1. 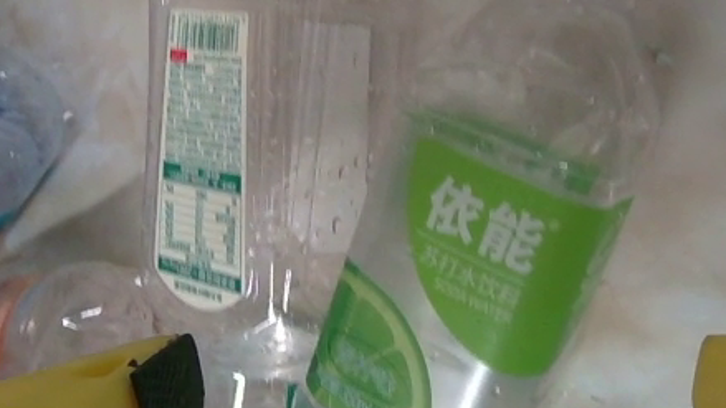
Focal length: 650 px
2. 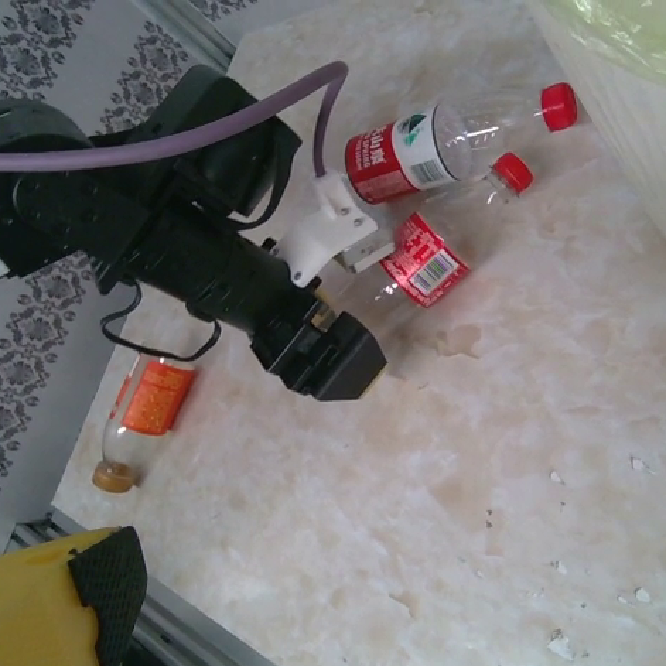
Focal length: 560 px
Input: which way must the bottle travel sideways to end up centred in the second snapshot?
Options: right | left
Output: left
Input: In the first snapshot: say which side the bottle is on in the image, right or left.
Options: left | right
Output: right
